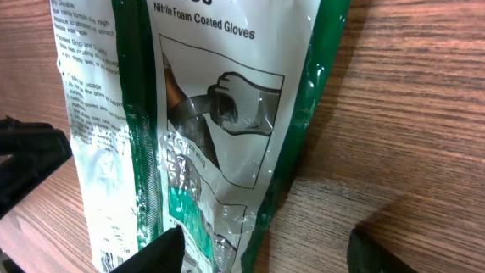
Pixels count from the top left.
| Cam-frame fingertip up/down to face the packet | Up |
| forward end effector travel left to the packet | 17 mm |
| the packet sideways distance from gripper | Left: 23 mm |
